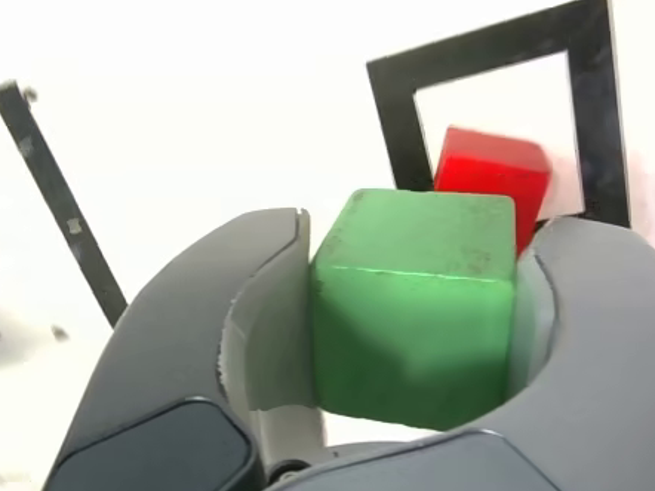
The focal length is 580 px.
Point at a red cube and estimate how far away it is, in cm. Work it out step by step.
Location: (482, 163)
Edge pixels: (437, 176), (541, 202)
Size in pixels = √((541 - 437)² + (202 - 176)²) = 107 px
Physical size ≈ 4.1 cm
Distance from the camera = focal length · physical size / size in pixels = 580 · 4.1 / 107 = 22.2 cm
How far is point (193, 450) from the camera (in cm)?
6.9
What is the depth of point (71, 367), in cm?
37.6
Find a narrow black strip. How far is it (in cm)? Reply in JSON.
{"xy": [11, 104], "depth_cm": 29.7}
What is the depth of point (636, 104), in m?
0.233
